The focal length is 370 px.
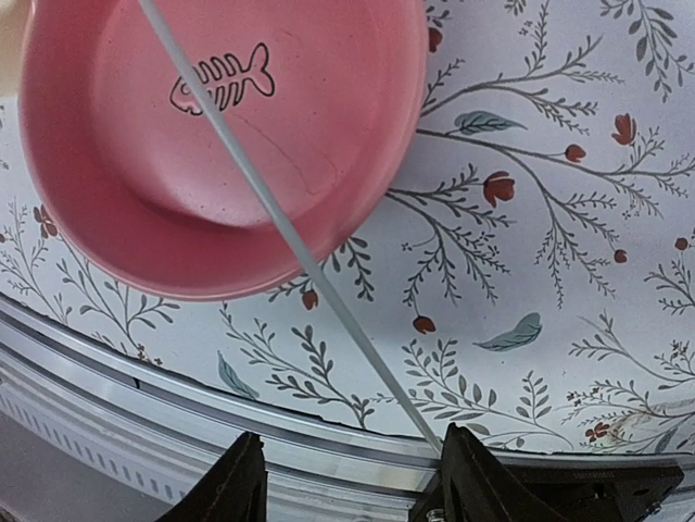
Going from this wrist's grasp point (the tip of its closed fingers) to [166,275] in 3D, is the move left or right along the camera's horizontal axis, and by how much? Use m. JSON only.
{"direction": "left", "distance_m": 0.054}

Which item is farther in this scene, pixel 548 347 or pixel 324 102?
pixel 548 347

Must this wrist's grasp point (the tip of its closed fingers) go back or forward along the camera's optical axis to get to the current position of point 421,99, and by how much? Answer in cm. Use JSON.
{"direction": "back", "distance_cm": 1.9}

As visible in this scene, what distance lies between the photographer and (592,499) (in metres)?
0.149

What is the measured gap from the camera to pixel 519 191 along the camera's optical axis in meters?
0.117

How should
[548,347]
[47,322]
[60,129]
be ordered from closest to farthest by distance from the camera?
[60,129]
[548,347]
[47,322]

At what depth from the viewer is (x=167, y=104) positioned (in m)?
0.106

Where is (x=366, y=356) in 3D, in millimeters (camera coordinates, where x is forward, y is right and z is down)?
(143, 7, 38)

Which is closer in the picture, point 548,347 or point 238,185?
point 238,185

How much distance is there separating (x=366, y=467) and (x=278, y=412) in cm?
5.4

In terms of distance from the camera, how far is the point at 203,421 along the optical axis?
0.165m

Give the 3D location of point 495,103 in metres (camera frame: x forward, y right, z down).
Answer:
(0.108, 0.048, -0.051)

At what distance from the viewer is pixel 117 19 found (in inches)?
3.76

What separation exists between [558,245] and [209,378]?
0.514ft

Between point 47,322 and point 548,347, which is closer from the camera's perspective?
point 548,347

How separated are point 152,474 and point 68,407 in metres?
0.069

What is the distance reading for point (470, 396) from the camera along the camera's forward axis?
147 mm

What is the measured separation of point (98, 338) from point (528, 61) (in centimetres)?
22.1

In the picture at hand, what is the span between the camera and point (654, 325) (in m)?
0.129

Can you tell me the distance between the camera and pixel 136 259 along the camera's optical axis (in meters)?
0.100

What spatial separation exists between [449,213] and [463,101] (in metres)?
0.038

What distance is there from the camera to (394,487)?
170mm

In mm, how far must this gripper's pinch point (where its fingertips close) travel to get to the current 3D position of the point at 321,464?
92

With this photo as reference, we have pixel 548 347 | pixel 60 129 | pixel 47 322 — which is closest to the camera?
pixel 60 129

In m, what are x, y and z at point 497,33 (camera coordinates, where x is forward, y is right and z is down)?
(0.100, 0.049, -0.074)

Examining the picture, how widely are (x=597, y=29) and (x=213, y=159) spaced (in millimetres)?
142

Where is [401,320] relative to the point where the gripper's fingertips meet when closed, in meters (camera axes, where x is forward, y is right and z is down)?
(0.043, 0.018, -0.029)
